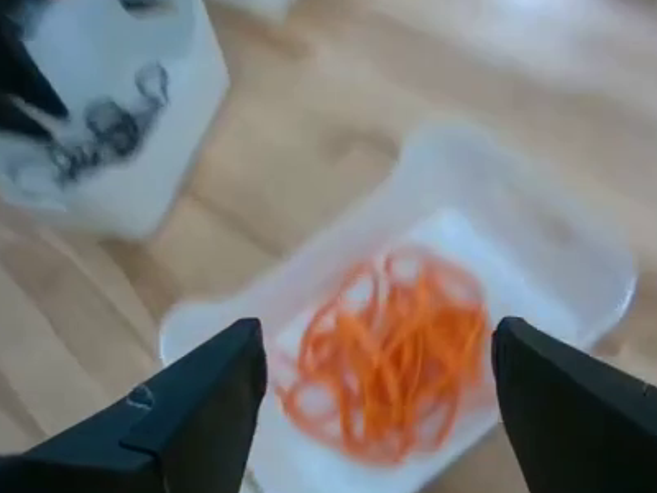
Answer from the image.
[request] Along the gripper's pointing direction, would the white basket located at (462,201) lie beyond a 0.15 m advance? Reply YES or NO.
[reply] YES
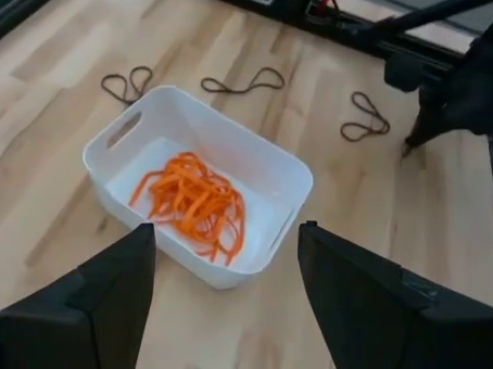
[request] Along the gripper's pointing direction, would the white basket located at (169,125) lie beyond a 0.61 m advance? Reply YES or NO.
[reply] NO
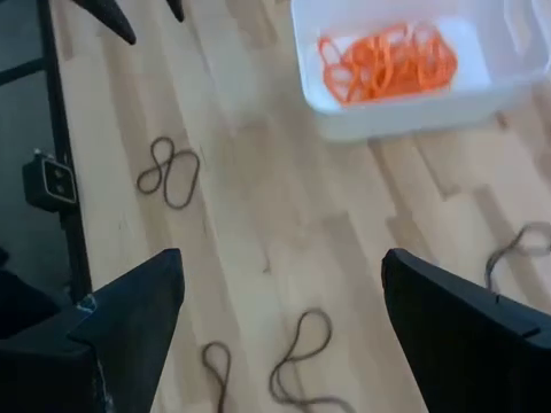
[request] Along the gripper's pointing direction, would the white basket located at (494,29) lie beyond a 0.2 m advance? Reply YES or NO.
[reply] YES
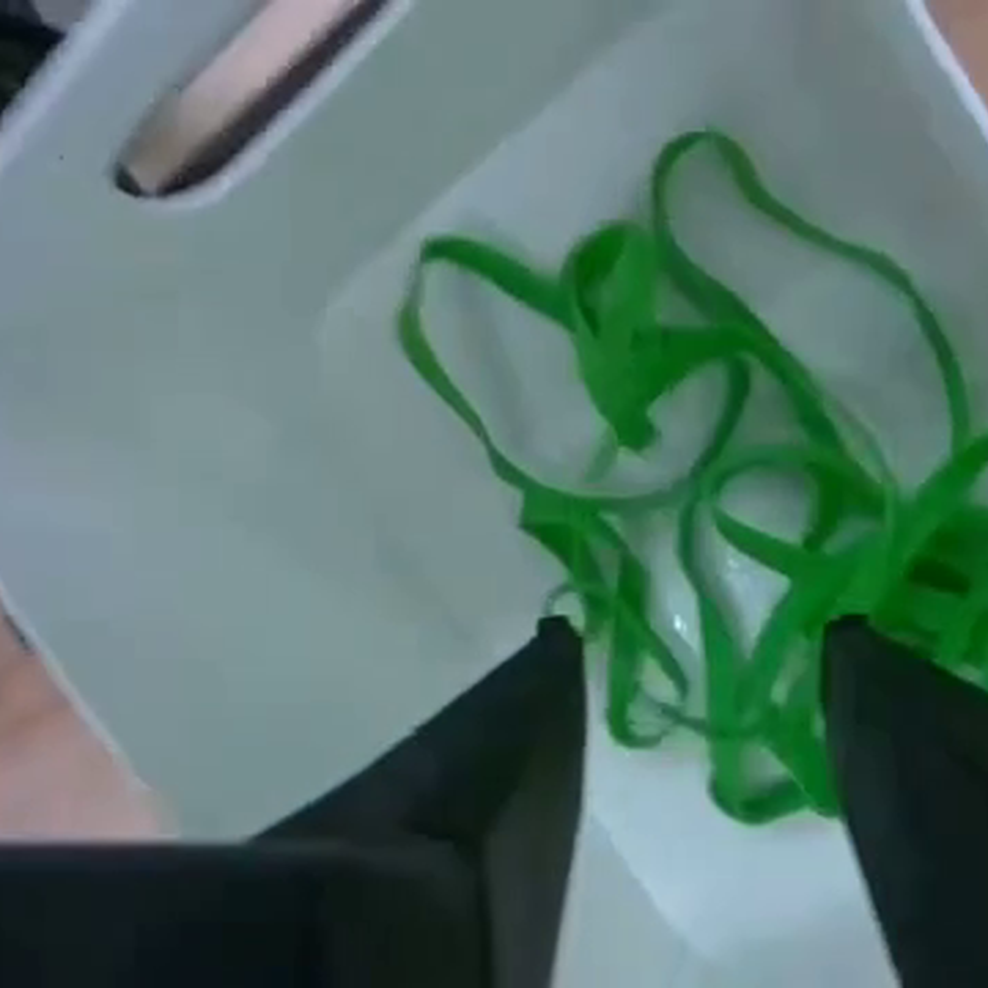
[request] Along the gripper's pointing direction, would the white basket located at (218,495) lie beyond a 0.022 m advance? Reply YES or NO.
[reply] YES
